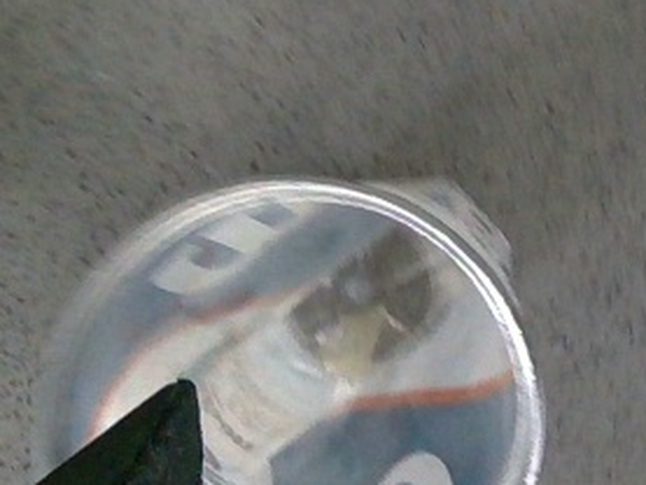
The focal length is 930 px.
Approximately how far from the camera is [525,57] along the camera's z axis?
34.4 cm

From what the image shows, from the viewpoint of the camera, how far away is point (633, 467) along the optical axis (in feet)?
1.139

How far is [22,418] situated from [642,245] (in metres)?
0.239

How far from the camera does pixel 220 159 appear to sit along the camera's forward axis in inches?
13.99

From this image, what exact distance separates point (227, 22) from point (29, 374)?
14.8 centimetres

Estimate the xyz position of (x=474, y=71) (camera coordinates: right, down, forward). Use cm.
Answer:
(5.7, -6.5, 34.6)

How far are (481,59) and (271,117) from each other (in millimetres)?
81

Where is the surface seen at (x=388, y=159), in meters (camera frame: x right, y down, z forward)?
(0.025, -0.031, 0.350)

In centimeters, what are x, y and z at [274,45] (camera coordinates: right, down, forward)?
(-1.7, -7.3, 35.2)

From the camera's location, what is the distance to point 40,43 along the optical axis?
36.0 centimetres

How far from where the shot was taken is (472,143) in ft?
1.139

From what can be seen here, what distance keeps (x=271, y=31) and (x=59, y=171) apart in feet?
0.304

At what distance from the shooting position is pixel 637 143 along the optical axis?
342mm

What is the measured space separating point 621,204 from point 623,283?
30 mm

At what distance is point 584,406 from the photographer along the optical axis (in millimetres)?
347

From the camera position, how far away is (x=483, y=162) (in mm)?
347

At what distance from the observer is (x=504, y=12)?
1.130 ft

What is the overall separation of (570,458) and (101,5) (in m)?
0.244
